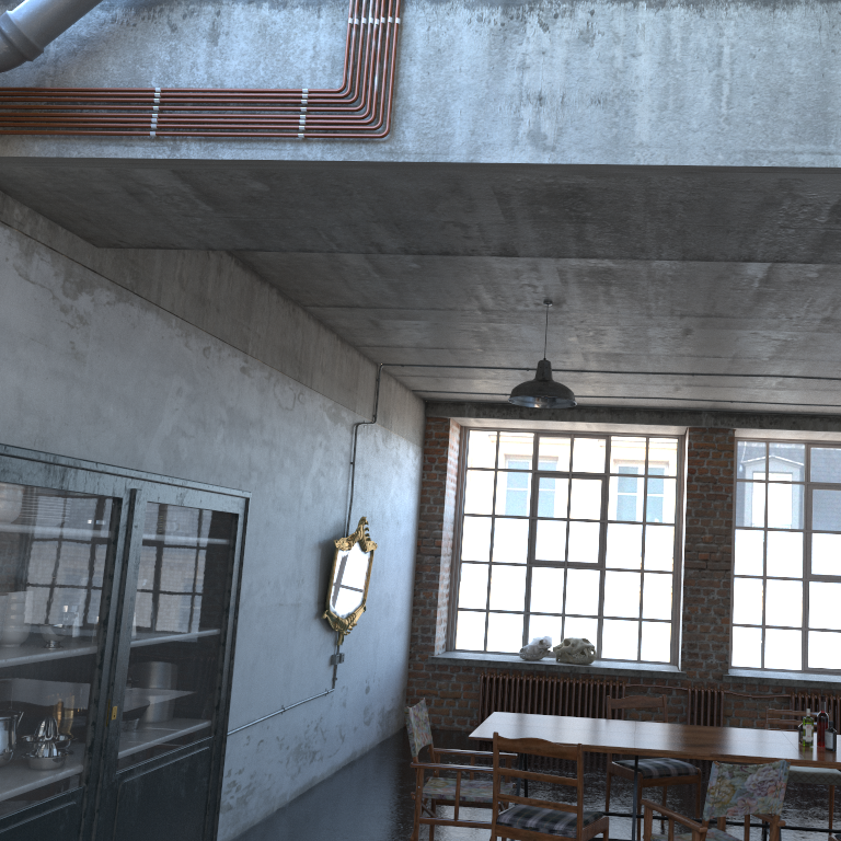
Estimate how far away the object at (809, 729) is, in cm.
638.4
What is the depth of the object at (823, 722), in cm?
642.0
